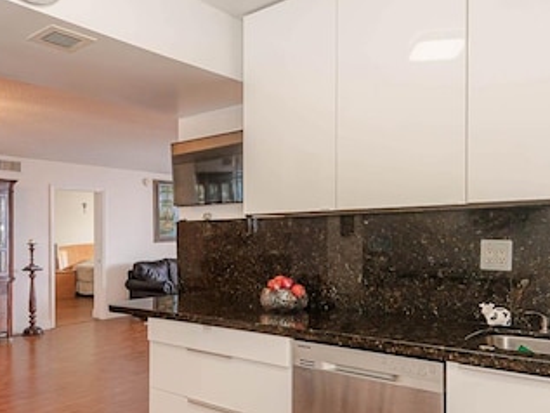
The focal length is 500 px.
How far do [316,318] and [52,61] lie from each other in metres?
1.72

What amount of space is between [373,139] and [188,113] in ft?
5.08

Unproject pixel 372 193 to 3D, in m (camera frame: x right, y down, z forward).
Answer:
(0.41, -0.05, 2.20)

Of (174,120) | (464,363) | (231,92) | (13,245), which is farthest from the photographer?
(13,245)

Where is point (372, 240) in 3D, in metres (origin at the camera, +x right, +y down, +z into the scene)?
(0.48, 0.18, 2.55)

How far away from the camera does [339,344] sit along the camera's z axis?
6.27 ft

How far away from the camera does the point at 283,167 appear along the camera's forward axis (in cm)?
248

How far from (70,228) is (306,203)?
9429mm

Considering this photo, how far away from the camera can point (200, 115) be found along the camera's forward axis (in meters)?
3.34

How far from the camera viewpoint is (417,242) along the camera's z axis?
2.41 metres

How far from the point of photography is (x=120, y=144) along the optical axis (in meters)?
6.08

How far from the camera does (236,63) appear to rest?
2740 mm

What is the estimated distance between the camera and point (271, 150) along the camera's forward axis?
253cm

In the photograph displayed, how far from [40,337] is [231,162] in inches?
183

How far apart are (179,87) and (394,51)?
119 cm

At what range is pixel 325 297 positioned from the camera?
268 centimetres

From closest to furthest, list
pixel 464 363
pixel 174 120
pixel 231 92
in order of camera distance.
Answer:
pixel 464 363
pixel 231 92
pixel 174 120

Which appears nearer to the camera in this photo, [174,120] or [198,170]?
[198,170]

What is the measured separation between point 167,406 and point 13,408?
175cm

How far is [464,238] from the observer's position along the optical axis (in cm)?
229

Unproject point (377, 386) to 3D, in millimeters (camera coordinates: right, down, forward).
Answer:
(366, 657, 1810)

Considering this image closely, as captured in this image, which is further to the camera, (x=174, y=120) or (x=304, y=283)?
(x=174, y=120)
